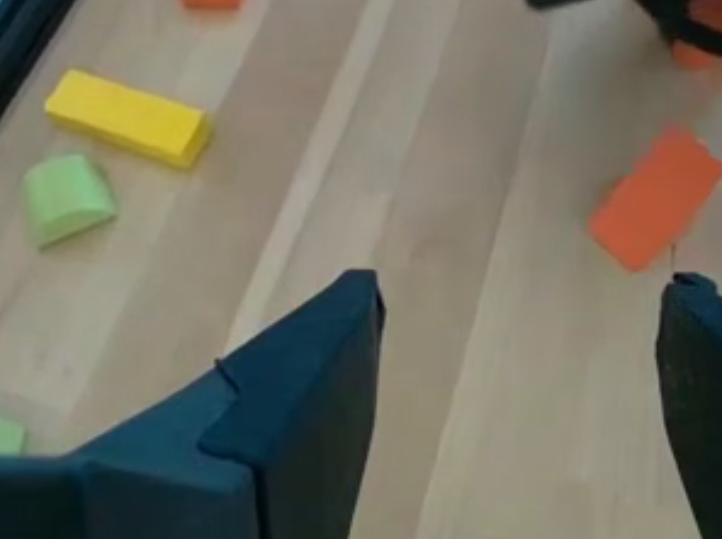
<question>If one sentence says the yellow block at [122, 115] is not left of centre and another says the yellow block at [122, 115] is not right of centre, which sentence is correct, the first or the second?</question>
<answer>the second</answer>
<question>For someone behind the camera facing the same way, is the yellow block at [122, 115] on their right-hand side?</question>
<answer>no</answer>
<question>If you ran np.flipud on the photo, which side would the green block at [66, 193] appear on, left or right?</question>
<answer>left</answer>
